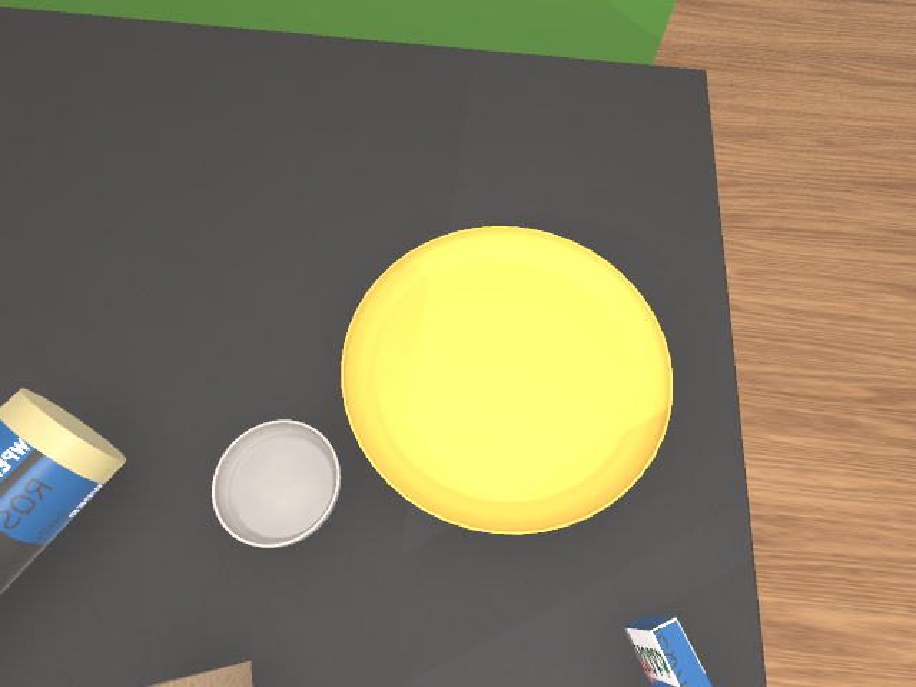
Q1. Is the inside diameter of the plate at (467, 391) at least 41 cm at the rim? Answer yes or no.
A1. no

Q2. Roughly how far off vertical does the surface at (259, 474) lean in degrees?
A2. 90

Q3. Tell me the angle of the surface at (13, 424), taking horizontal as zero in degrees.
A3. 5

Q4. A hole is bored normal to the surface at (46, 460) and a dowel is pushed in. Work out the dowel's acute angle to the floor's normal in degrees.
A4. 39

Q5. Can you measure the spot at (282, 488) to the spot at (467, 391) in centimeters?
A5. 12

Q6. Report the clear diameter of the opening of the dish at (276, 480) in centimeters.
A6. 7

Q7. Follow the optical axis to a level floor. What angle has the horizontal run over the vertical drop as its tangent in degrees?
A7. 25

